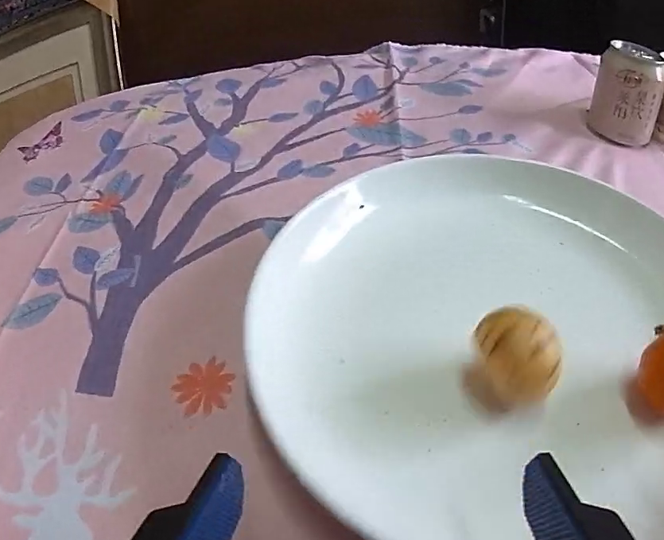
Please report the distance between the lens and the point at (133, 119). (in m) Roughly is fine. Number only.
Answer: 0.46
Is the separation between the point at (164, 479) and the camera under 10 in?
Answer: Yes
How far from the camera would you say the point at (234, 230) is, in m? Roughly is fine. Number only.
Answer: 0.31
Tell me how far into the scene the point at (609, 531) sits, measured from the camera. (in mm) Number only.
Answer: 70
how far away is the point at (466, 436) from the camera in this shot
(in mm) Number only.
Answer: 189
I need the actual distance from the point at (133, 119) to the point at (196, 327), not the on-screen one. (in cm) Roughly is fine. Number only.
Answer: 31
